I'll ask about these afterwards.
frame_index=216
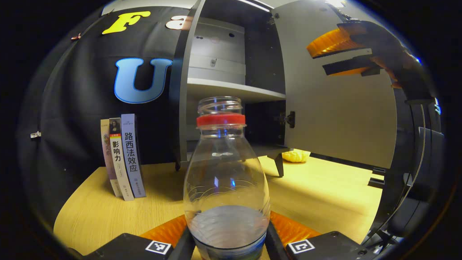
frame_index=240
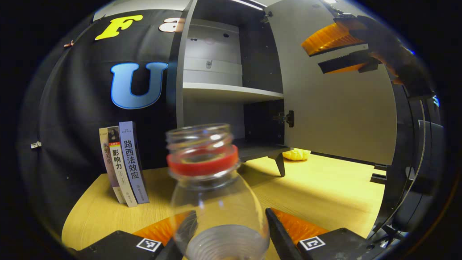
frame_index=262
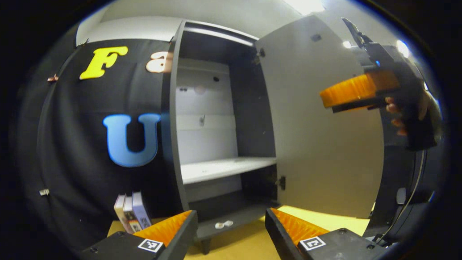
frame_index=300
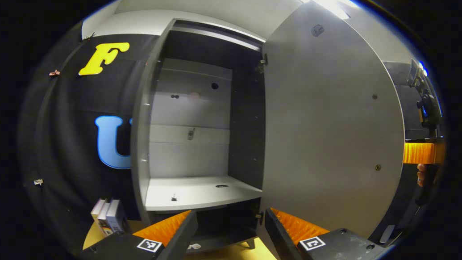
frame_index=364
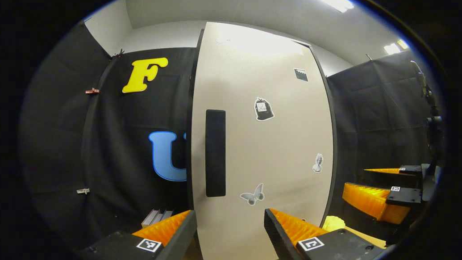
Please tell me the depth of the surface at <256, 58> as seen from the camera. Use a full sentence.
The depth of the surface at <256, 58> is 0.320 meters.
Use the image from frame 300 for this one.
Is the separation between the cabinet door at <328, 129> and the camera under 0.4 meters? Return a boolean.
True
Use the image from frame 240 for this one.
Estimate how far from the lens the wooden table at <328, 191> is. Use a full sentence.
In camera coordinates, the wooden table at <328, 191> has a depth of 0.356 meters.
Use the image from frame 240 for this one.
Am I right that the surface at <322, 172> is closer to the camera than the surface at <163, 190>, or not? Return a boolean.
False
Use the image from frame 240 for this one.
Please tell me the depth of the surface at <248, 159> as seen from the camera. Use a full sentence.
The depth of the surface at <248, 159> is 0.391 meters.
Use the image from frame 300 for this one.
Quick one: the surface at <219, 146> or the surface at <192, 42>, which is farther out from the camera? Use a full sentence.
Of the surface at <192, 42> and the surface at <219, 146>, the more remote from the camera is the surface at <219, 146>.
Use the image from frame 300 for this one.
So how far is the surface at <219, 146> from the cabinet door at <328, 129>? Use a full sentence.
The direct distance between the surface at <219, 146> and the cabinet door at <328, 129> works out to 0.467 meters.
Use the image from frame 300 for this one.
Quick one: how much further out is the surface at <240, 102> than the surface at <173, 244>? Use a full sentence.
Depth-wise, the surface at <240, 102> exceeds the surface at <173, 244> by 0.536 meters.
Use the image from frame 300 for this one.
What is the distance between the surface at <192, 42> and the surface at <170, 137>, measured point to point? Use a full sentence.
The distance separating the surface at <192, 42> and the surface at <170, 137> is roughly 0.439 meters.
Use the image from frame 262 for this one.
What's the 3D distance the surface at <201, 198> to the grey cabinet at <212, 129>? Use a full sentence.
The straight-line distance between the surface at <201, 198> and the grey cabinet at <212, 129> is 0.375 meters.
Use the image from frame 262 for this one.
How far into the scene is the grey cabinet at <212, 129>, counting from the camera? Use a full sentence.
From the lens, the grey cabinet at <212, 129> is about 0.662 meters away.
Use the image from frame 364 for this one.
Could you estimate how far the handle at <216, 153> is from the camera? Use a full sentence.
From the lens, the handle at <216, 153> is about 0.279 meters away.
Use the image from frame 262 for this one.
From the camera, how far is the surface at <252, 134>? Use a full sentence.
Measured from the camera, the surface at <252, 134> is 0.623 meters away.
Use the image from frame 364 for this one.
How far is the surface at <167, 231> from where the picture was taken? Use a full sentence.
Seen from the camera, the surface at <167, 231> lies at a depth of 0.083 meters.
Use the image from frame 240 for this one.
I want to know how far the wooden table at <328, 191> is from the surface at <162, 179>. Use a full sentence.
The real-world distance between the wooden table at <328, 191> and the surface at <162, 179> is approximately 0.633 meters.
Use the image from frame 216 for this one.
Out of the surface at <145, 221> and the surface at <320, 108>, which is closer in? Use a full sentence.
In the depth comparison of the surface at <145, 221> and the surface at <320, 108>, the closer one is the surface at <145, 221>.
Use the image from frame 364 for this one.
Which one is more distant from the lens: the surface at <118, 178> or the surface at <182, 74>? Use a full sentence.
In terms of distance to the camera, between the surface at <118, 178> and the surface at <182, 74> the larger belongs to the surface at <182, 74>.
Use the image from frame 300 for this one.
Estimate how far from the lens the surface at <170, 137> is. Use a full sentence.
The picture puts the surface at <170, 137> at a depth of 0.540 meters.
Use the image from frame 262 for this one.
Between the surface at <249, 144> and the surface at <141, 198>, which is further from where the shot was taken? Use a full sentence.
Of the pair the surface at <141, 198> and the surface at <249, 144>, the one farther out is the surface at <249, 144>.
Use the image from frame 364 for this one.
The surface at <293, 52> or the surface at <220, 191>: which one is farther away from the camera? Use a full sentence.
Ranking the surface at <293, 52> and the surface at <220, 191> by depth, the farther comes out as the surface at <293, 52>.
